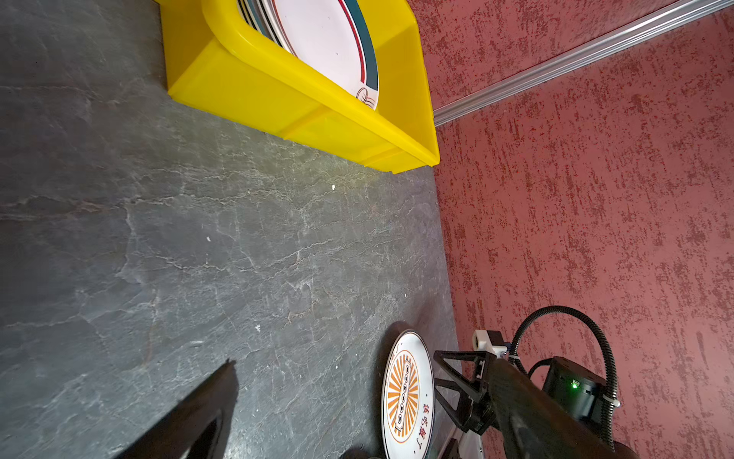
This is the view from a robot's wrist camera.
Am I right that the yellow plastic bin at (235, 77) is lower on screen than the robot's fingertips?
No

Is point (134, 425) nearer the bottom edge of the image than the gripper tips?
Yes

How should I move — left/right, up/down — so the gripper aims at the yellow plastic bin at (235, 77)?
Left 8.4cm, up 9.4cm

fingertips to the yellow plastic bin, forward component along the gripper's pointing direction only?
13.0cm

